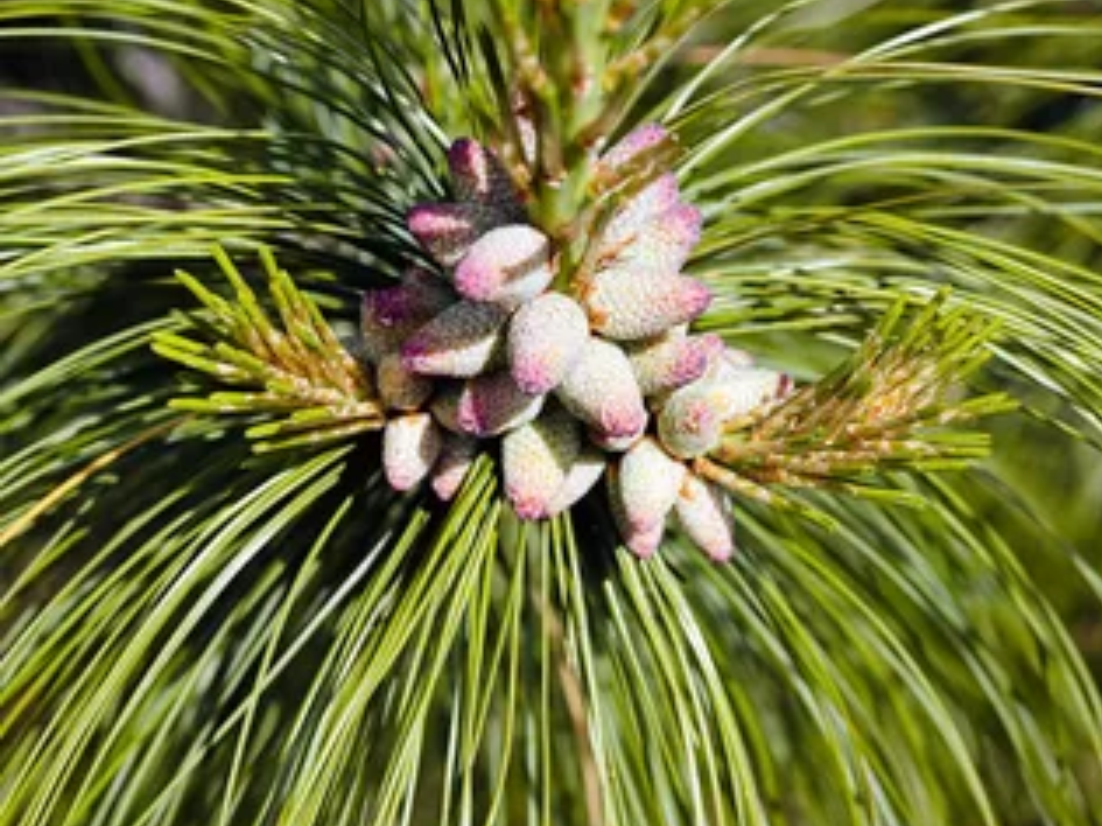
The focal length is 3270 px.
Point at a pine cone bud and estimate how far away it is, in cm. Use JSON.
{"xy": [645, 302], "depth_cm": 48.7}
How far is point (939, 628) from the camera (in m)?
0.596
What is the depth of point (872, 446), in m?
0.485
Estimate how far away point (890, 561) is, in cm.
58.4
